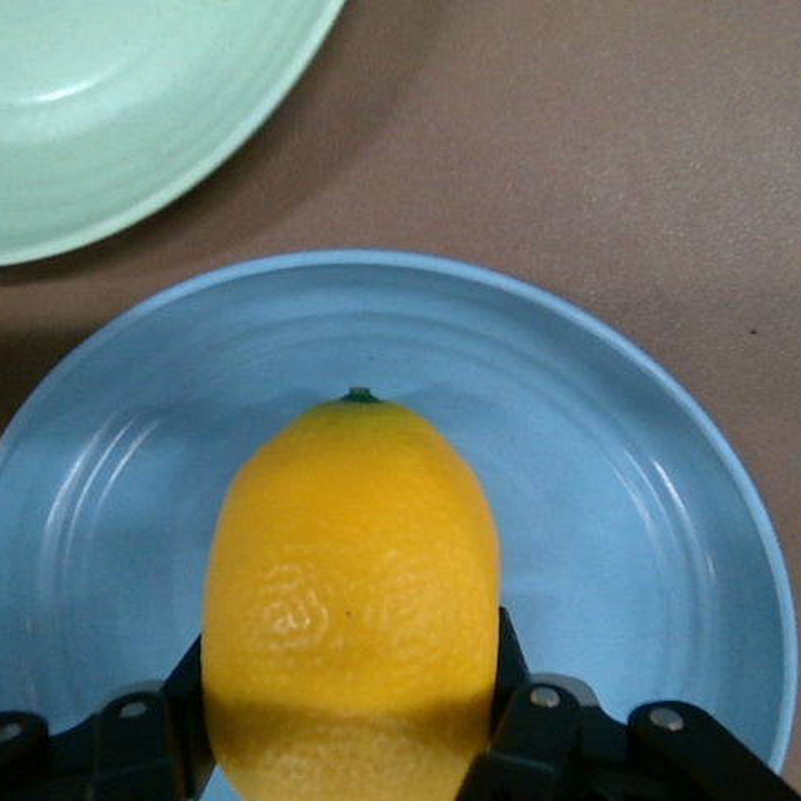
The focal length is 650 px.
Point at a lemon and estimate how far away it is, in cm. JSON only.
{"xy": [351, 629], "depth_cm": 10.8}
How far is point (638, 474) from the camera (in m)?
0.16
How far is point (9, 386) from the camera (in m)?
0.17
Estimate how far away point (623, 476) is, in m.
0.16
